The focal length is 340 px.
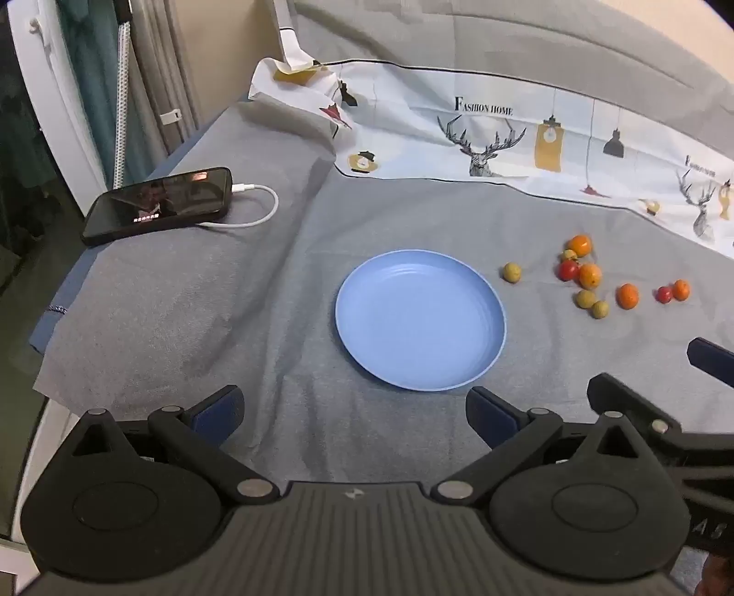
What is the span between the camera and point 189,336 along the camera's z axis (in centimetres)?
24.0

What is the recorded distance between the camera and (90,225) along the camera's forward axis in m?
0.251

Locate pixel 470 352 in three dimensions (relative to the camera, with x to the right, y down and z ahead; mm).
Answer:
(124, 50, 362)

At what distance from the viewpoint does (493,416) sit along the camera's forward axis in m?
0.117

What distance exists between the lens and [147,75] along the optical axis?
1.767 ft

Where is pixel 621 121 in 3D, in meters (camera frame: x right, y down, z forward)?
(0.557, -0.393, 0.480)

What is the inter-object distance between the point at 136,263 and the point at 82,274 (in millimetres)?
63

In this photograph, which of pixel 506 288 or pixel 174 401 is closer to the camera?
pixel 174 401

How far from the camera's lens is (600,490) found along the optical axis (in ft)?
0.152

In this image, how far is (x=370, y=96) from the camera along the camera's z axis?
1.837 feet

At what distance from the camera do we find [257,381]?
33.9cm

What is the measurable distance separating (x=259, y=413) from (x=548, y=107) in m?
0.723

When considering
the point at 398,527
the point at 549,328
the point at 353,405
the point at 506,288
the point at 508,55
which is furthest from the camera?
the point at 508,55

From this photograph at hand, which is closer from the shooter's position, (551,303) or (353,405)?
(353,405)

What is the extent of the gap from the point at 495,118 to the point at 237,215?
548mm

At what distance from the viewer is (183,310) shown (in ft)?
0.797

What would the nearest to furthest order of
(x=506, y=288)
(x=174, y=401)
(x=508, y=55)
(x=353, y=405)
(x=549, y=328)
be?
1. (x=174, y=401)
2. (x=353, y=405)
3. (x=549, y=328)
4. (x=506, y=288)
5. (x=508, y=55)

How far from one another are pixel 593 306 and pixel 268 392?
0.432 metres

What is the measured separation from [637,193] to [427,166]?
49.0cm

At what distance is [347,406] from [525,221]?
1.346 feet

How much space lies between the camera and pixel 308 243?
47.4cm

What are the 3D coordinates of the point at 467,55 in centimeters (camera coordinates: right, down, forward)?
(20.3, -46.7, 48.7)
